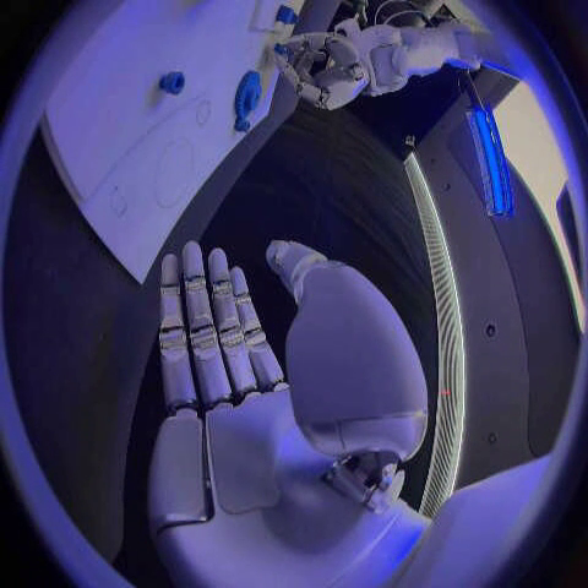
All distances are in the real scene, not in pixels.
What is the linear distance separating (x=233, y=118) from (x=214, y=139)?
4.5 centimetres

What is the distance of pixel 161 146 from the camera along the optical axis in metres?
0.09

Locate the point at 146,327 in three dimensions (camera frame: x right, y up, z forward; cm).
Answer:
(-20.6, -4.0, 18.1)

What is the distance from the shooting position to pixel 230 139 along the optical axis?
0.682ft

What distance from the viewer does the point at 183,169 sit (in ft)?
0.46

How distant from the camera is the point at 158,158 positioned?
0.10m

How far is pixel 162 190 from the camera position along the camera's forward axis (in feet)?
0.40

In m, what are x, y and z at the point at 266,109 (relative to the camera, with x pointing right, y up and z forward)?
(-0.052, 0.330, 0.279)

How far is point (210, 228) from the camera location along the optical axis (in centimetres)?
29.6

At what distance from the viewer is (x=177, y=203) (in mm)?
158

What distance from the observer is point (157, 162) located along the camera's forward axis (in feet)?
0.33

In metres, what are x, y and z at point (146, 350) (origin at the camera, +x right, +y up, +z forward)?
(-0.220, -0.071, 0.189)

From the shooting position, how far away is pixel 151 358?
0.20 metres
